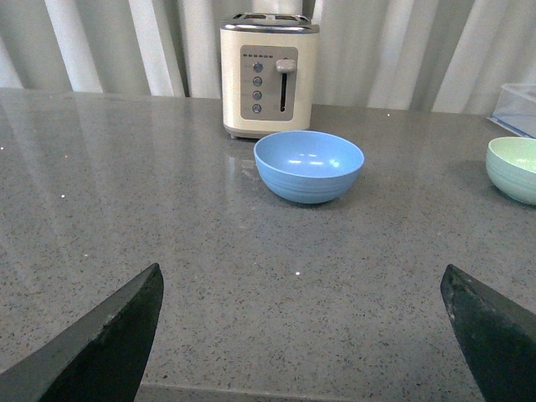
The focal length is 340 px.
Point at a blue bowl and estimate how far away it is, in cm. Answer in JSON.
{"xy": [307, 167], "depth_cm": 46.6}
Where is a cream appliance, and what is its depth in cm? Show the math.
Location: (269, 49)
Endpoints: (222, 75), (314, 75)
Size in pixels = 314 - 222 = 92 px
Real size ≈ 14.2 cm
Distance = focal length · real size / size in pixels = 340 · 14.2 / 92 = 52.5 cm
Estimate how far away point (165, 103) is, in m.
0.755
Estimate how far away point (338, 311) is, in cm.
27.4
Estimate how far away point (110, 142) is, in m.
0.553
